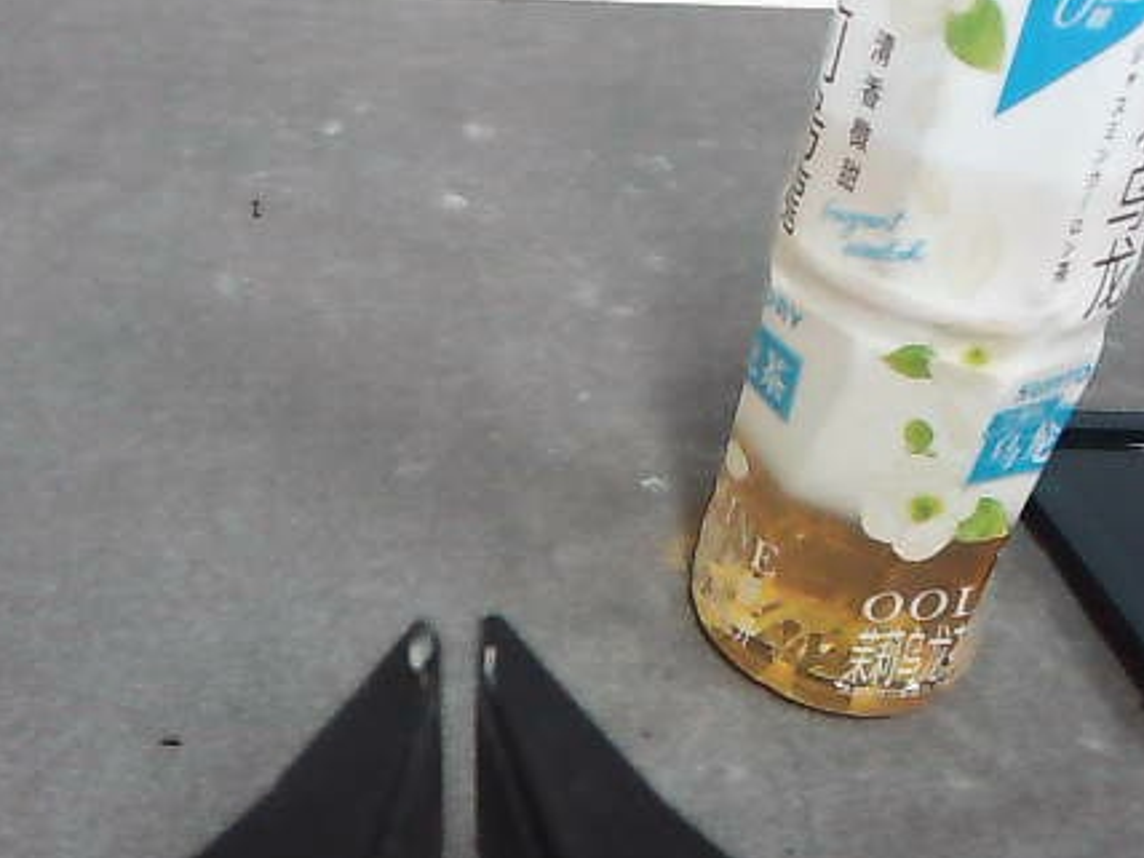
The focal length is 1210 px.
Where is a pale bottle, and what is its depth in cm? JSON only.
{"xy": [971, 231], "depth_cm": 19.2}
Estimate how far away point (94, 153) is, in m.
0.489
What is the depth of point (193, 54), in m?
0.590
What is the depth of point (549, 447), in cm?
34.7
